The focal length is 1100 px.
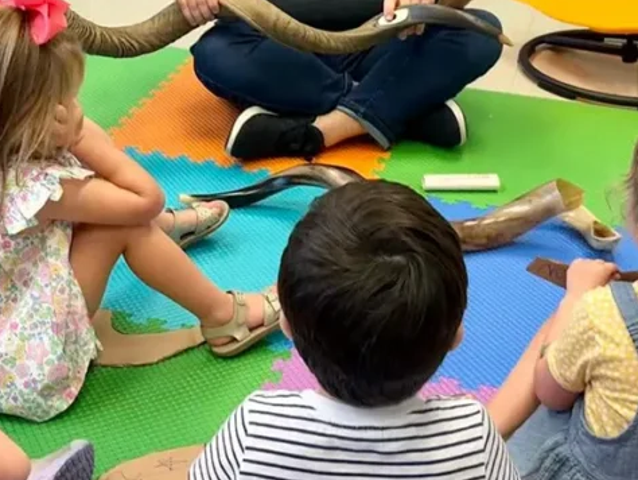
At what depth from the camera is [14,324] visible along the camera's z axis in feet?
5.48

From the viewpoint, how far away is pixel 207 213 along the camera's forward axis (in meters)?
2.19

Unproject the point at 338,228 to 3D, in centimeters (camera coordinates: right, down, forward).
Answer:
(2, -1, 102)

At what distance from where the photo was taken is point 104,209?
1671 mm

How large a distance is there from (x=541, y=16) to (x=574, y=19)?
0.52m

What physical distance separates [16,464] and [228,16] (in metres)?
1.53

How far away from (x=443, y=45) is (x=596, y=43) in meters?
0.93

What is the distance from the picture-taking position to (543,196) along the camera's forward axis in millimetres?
2245

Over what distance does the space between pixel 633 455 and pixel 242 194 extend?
1.14 metres

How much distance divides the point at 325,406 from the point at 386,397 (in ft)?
0.20

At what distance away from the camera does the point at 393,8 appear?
2.44 meters

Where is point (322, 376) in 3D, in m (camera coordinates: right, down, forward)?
(0.00, 0.13, 1.05)

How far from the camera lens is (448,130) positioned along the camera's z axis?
2645mm

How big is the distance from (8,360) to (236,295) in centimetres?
43

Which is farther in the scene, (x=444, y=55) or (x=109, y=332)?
(x=444, y=55)

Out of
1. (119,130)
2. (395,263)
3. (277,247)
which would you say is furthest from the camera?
(119,130)

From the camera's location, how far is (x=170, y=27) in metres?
2.50

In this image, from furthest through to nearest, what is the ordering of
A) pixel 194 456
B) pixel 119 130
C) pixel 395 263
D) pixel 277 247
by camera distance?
pixel 119 130
pixel 277 247
pixel 194 456
pixel 395 263

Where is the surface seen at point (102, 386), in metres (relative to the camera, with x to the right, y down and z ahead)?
(-0.36, 0.24, 1.83)

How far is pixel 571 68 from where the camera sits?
322cm

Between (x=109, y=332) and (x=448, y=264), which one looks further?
(x=109, y=332)

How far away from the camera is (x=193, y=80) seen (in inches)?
117

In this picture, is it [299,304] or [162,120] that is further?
[162,120]
